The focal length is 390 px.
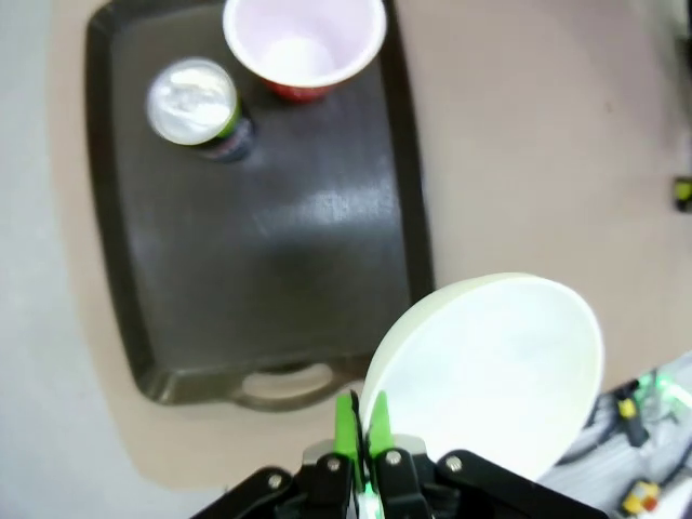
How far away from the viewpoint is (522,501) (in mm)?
74

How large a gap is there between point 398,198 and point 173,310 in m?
0.229

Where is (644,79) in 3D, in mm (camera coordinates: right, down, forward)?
(406, -249, 359)

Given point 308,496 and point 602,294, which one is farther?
point 602,294

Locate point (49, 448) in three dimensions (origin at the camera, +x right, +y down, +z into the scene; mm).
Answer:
(-352, 220, 349)

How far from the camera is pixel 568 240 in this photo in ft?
1.270

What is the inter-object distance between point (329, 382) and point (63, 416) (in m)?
0.308

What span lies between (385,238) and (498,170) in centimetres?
14.0

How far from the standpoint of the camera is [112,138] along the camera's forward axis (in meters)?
0.297

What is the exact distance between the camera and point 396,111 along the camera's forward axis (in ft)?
1.087

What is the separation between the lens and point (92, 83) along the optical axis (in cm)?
28.2

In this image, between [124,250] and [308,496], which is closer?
[308,496]

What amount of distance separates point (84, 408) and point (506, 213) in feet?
1.629

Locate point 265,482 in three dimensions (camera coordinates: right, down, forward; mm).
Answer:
(-18, 54, 88)

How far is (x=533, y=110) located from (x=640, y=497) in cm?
90.0

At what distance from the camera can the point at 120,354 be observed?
0.335m

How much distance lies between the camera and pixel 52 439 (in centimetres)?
34.8

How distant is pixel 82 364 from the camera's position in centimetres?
33.6

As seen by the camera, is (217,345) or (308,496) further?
(217,345)

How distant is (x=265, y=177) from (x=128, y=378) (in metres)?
0.237

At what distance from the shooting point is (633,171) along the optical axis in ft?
1.245
